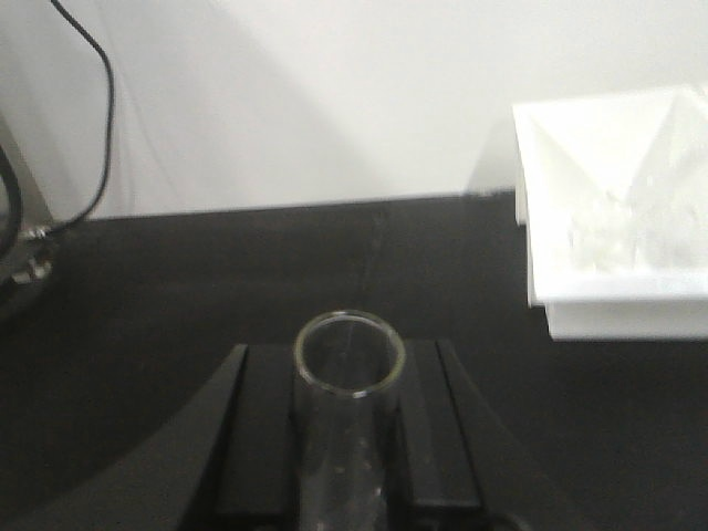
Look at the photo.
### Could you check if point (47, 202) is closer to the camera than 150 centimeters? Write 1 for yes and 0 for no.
1

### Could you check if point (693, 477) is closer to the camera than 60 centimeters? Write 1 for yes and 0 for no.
1

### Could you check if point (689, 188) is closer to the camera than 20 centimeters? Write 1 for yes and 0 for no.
0

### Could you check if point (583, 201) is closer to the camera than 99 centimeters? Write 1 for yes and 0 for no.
1

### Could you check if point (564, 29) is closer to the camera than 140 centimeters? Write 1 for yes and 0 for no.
1

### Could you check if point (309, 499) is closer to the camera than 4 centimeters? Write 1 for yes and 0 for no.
0

